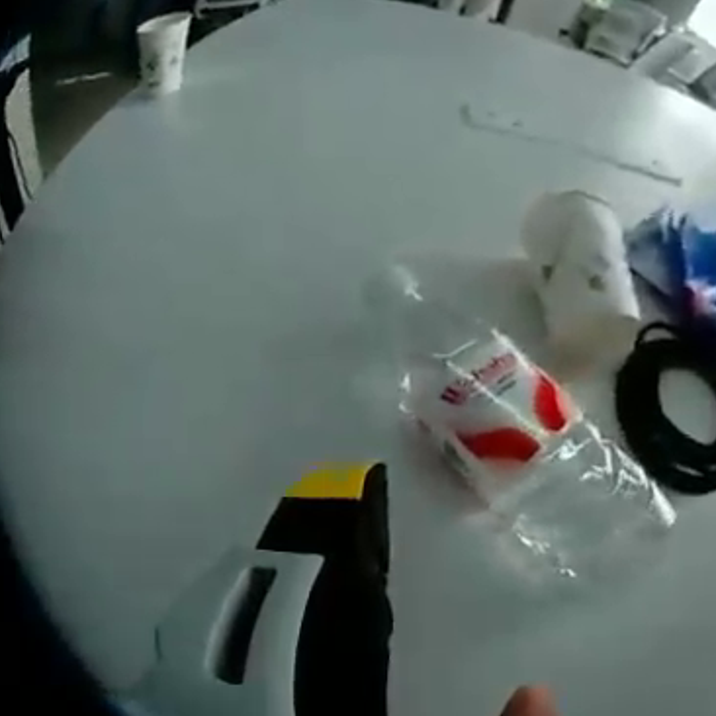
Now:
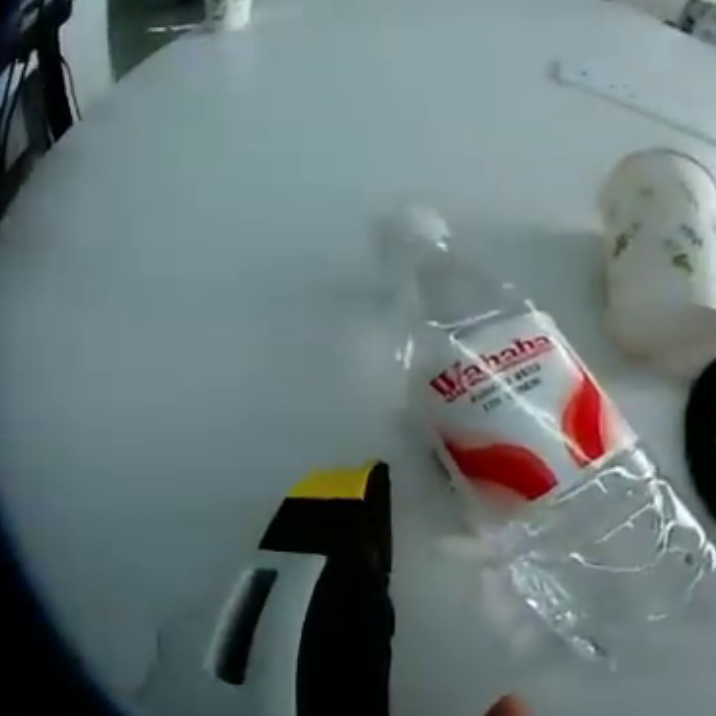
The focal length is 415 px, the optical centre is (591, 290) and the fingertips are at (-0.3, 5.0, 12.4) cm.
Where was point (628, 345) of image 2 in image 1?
[563, 348]
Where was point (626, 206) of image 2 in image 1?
[547, 242]
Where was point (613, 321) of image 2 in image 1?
[550, 333]
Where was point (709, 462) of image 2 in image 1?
[640, 431]
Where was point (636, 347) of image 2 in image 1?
[569, 349]
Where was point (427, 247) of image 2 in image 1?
[406, 299]
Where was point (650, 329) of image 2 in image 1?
[578, 336]
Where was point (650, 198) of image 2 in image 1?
[566, 235]
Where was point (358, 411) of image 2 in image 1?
[366, 427]
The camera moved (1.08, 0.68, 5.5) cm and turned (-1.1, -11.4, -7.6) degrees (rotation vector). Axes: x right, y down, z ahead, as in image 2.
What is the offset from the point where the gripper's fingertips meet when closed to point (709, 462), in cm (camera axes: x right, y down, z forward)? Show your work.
Match in image 1: (640, 431)
Lens distortion: too large to triangulate
Depth by eye ~ 16.9 cm
Right of the camera ~ 5.3 cm
Down from the camera ~ 7.7 cm
Offset = (right, down, depth) - fingertips = (5.3, 7.7, 16.9) - (-0.3, 5.0, 12.4) = (5.6, 2.7, 4.5) cm
Would the fingertips close on that exact spot? no
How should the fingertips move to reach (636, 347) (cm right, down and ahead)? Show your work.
Match in image 1: (569, 349)
Lens distortion: small
Without the rotation = (569, 349) rotated by (1.1, 11.4, 7.6) degrees = (645, 343)
Parallax in x = 645 - 636 = 9 px, too small to triangulate
Depth by eye ~ 19.3 cm
Right of the camera = (x - centre x) * depth / focal length = (636 - 591) * 19.3 / 415 = 2.1 cm
Down from the camera = (y - centre y) * depth / focal length = (347 - 290) * 19.3 / 415 = 2.7 cm
Offset = (right, down, depth) - fingertips = (2.1, 2.7, 19.3) - (-0.3, 5.0, 12.4) = (2.4, -2.3, 6.9) cm
Would the fingertips close on that exact spot? no
